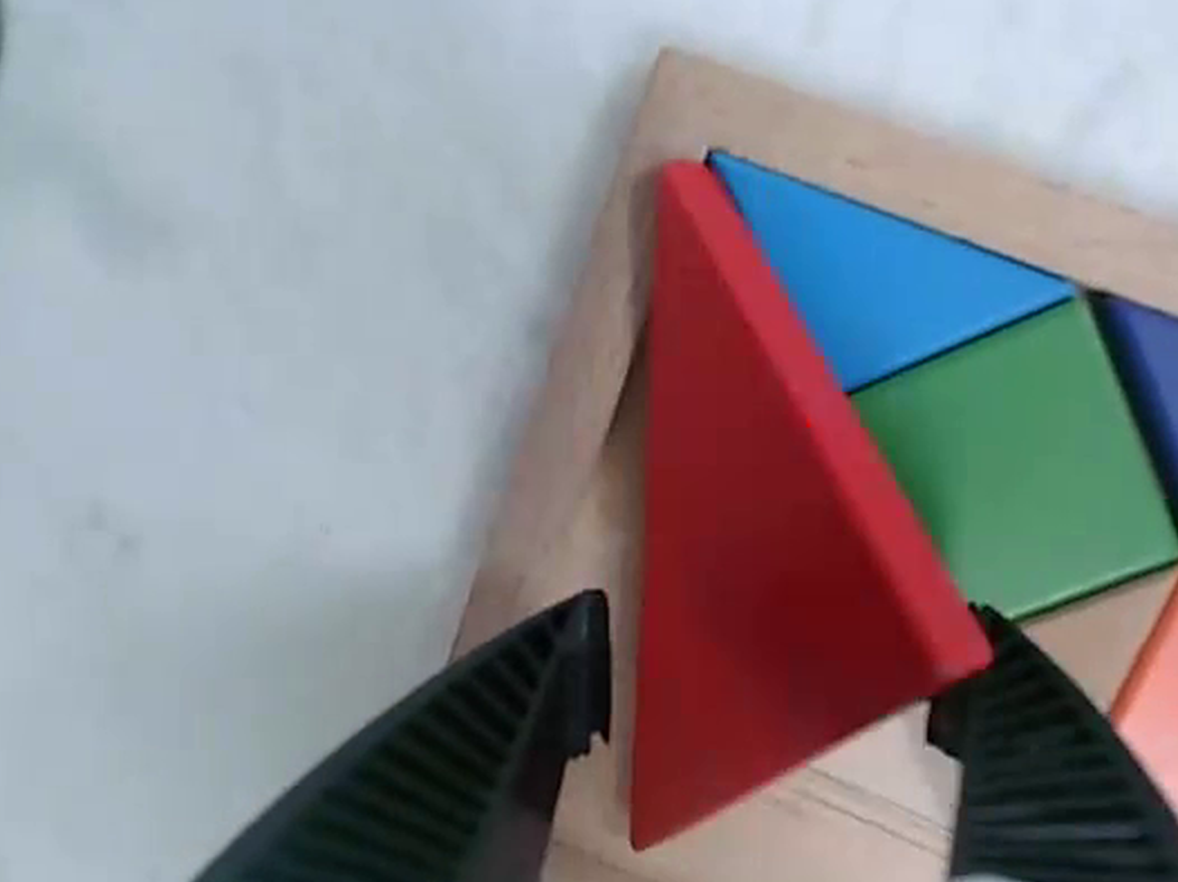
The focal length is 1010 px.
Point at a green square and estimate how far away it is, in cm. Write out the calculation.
Location: (1011, 442)
Endpoints: (967, 346), (1075, 597)
Size in the image = √((1075 − 967)² + (597 − 346)²) = 273 px
Physical size ≈ 3.5 cm
Distance = focal length × physical size / size in the image = 1010 × 3.5 / 273 = 12.9 cm
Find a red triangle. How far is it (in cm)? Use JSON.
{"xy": [807, 614], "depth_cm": 10.5}
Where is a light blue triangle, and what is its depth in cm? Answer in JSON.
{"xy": [885, 289], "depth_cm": 12.2}
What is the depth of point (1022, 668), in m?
0.11
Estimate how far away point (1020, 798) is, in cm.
8.9
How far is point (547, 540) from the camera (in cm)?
14.0
